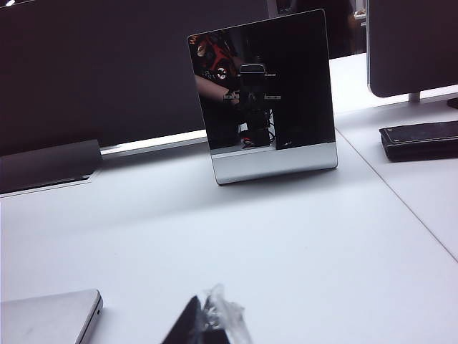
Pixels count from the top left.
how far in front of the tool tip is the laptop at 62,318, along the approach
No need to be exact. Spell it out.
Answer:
twelve centimetres
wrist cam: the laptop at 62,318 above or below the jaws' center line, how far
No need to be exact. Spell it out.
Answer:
down by twenty centimetres
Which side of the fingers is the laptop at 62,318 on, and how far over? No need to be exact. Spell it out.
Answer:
left by fifteen centimetres
